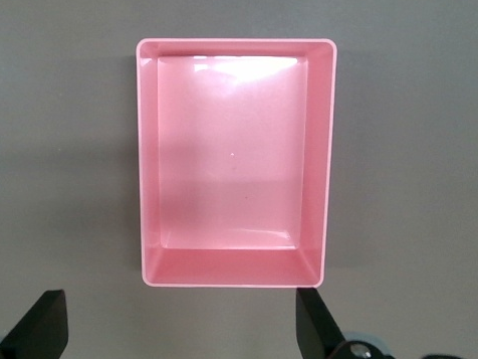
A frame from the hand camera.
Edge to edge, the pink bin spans 0.243 metres.
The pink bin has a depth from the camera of 0.574 metres.
